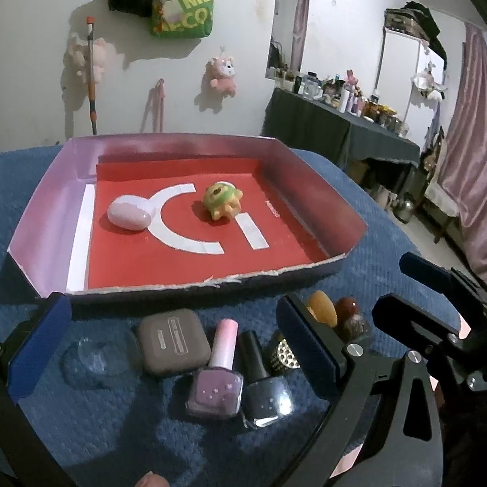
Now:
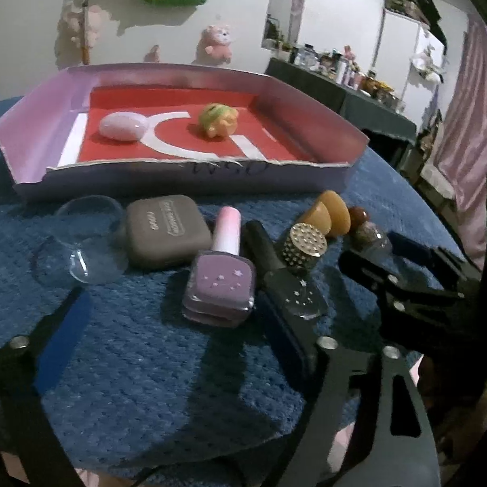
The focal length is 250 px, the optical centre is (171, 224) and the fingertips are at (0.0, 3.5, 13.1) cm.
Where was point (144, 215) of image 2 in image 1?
[155, 334]
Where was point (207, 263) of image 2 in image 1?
[205, 378]
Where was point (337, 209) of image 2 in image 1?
[324, 311]
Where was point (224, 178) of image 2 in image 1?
[225, 290]
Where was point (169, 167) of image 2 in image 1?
[176, 291]
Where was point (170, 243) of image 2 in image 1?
[176, 361]
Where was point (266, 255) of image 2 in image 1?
[254, 366]
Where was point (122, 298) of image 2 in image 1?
[139, 399]
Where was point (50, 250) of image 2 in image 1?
[75, 355]
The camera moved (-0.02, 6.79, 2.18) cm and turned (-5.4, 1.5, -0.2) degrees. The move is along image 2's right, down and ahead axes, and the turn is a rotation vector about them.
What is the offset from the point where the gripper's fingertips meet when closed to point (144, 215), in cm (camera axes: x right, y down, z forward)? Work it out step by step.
In image 1: (155, 334)
Lens distortion: too large to triangulate
Estimated depth ≈ 15.2 cm
Right of the camera = (x − centre x) × depth ÷ focal length = (144 − 171) × 15.2 ÷ 250 = -1.6 cm
Down from the camera = (y − centre y) × depth ÷ focal length = (215 − 224) × 15.2 ÷ 250 = -0.5 cm
From the fingertips = (right, down, depth) − fingertips = (-1.6, -0.5, 15.2) − (0.0, 3.5, 13.1) = (-1.6, -4.0, 2.1) cm
Would the fingertips close on that exact spot? no
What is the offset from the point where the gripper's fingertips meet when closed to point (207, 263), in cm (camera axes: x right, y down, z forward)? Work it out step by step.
In image 1: (205, 378)
Lens distortion: too large to triangulate
Estimated depth ≈ 13.1 cm
Right of the camera = (x − centre x) × depth ÷ focal length = (207 − 171) × 13.1 ÷ 250 = 1.9 cm
Down from the camera = (y − centre y) × depth ÷ focal length = (263 − 224) × 13.1 ÷ 250 = 2.0 cm
From the fingertips = (right, down, depth) − fingertips = (1.9, 2.0, 13.1) − (0.0, 3.5, 13.1) = (1.9, -1.5, 0.0) cm
Would the fingertips close on that exact spot? maybe
